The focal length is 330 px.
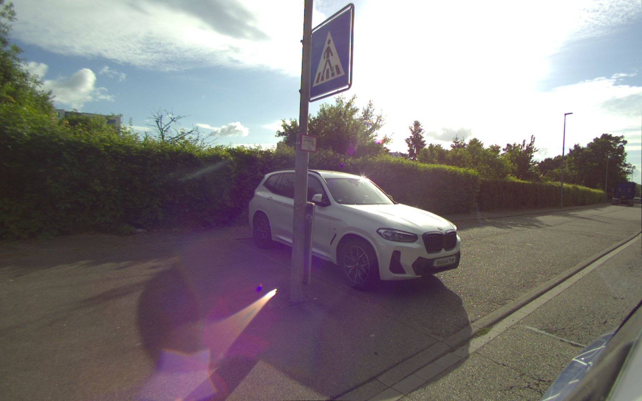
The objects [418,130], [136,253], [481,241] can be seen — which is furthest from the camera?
[418,130]

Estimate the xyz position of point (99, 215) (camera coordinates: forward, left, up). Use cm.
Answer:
(710, 466, -39)

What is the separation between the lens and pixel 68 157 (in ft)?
22.4

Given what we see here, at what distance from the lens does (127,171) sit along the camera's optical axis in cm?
764

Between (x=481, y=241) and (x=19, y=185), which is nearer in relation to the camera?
(x=19, y=185)

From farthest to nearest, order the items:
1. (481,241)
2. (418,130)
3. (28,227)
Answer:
(418,130)
(481,241)
(28,227)

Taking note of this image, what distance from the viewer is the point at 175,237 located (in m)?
7.30

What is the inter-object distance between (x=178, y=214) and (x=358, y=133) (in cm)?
851

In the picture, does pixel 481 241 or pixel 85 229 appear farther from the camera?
pixel 481 241

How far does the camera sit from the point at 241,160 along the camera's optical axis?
943 centimetres

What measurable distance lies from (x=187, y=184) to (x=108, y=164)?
176cm

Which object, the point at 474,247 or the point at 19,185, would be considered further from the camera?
the point at 474,247

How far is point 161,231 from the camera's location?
784 centimetres

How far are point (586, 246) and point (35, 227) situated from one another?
13.3 meters

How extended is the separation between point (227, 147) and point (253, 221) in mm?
3840

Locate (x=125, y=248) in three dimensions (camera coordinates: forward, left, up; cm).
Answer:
(608, 350, -92)

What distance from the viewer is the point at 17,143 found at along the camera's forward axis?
6.26m

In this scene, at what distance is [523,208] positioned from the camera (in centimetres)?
2512

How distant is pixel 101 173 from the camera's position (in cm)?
723

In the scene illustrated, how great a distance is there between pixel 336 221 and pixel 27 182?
6409 mm

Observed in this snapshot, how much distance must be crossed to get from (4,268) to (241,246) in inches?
140

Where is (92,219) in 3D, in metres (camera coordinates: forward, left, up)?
(7.12, 4.81, -0.48)

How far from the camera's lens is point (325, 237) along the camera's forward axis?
5.39 metres
